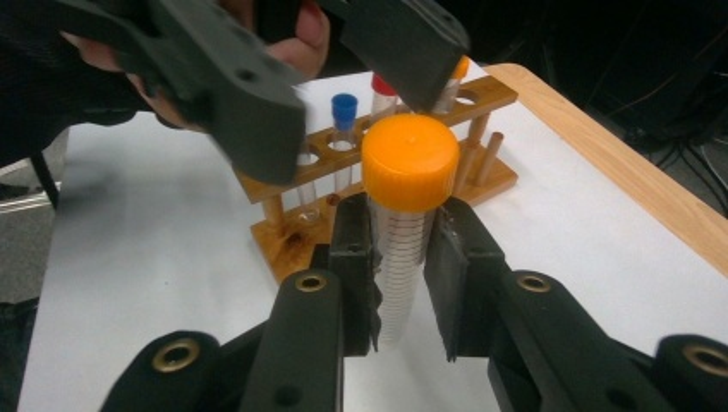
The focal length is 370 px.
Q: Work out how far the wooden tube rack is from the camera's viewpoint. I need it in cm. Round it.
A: 29
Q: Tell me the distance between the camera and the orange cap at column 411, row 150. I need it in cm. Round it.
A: 6
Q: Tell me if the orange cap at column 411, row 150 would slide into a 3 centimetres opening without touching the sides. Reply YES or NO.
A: YES
